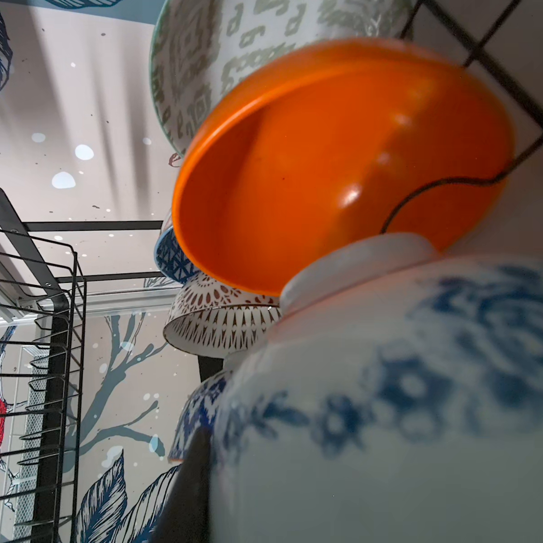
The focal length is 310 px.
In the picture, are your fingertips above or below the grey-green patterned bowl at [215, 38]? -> below
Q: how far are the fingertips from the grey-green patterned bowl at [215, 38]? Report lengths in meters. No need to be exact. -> 0.18 meters
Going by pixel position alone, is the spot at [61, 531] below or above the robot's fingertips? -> below
